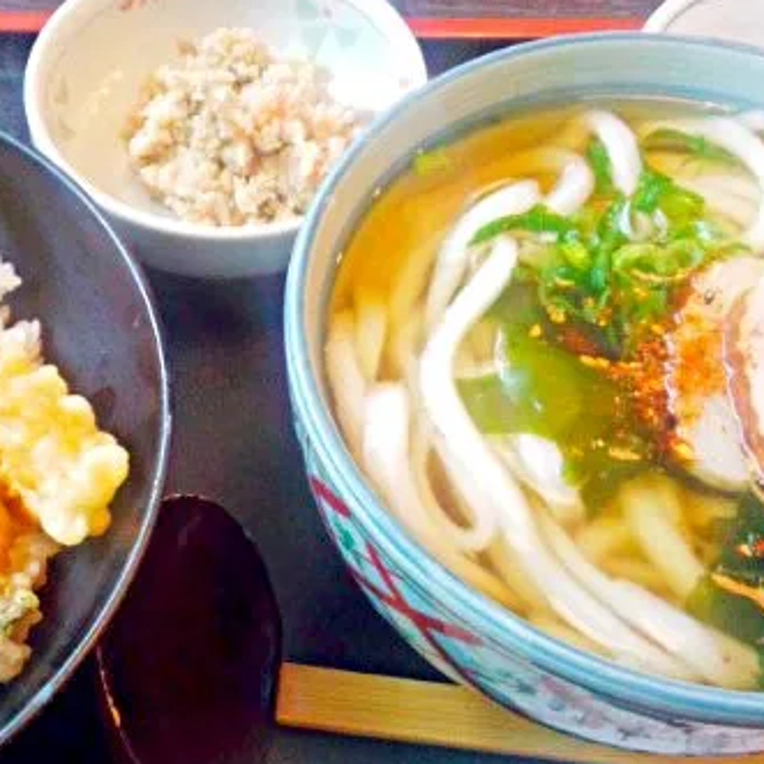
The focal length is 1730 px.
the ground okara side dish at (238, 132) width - 0.067 meters
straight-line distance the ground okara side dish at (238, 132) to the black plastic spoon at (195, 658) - 0.153 meters
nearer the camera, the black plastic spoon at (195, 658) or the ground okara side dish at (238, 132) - The black plastic spoon
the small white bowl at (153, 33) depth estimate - 0.523 meters
